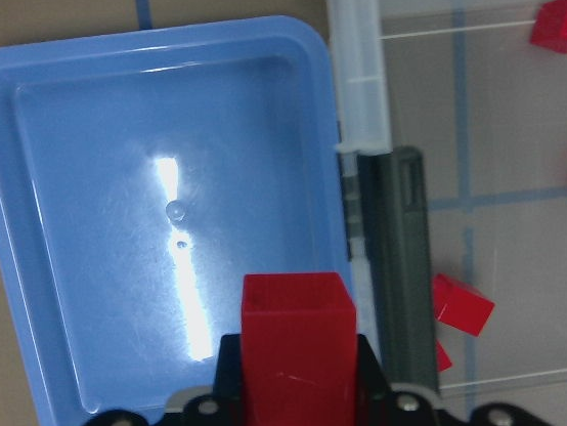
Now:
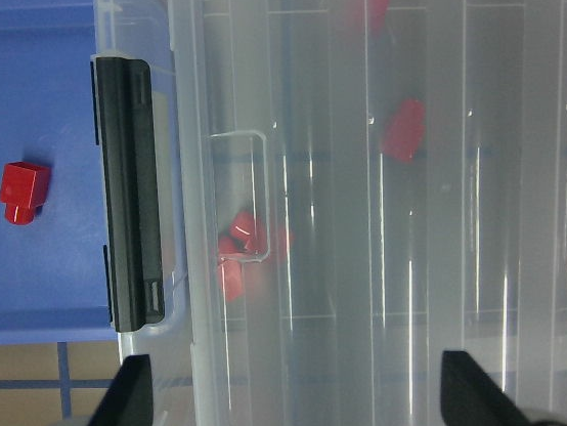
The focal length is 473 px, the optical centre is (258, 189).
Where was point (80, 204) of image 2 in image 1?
[219, 278]
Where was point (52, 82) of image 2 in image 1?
[178, 136]
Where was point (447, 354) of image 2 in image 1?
on the gripper
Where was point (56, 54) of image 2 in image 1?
[182, 101]
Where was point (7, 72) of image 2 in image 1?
[120, 128]
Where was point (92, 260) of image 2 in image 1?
hidden
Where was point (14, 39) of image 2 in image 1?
[126, 86]
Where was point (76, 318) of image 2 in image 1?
hidden
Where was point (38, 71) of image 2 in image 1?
[159, 124]
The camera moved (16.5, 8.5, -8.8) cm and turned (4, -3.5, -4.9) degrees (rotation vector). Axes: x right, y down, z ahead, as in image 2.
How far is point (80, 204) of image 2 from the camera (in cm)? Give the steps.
Same point in image 1: (219, 278)
Lens distortion: small
Corrected for the turn = (219, 278) rotated by (-4, 3.5, 4.9) degrees = (239, 310)
Disparity in x = 239 - 80 = 159 px
Pixels from centre = 239 - 258 = -19 px
Depth = (focal length * move right - pixels from centre * move ahead) / disparity = (473 * 16.5 - (-19) * (-8.8)) / 159 = (7804.5 - 167.2) / 159 = 7637.3 / 159 = 48.0 cm
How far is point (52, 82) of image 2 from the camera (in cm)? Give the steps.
Same point in image 1: (178, 136)
Lens distortion: small
Corrected for the turn = (178, 136) rotated by (-4, 3.5, 4.9) degrees = (211, 164)
Disparity in x = 211 - 52 = 159 px
Pixels from centre = 211 - 258 = -47 px
Depth = (focal length * move right - pixels from centre * move ahead) / disparity = (473 * 16.5 - (-47) * (-8.8)) / 159 = (7804.5 - 413.6) / 159 = 7390.9 / 159 = 46.5 cm
